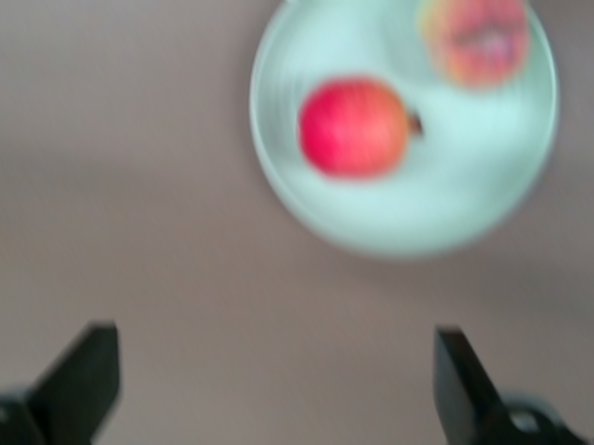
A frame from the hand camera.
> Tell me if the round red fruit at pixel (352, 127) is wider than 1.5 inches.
Yes
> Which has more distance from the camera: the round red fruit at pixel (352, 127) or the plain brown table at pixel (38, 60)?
The plain brown table
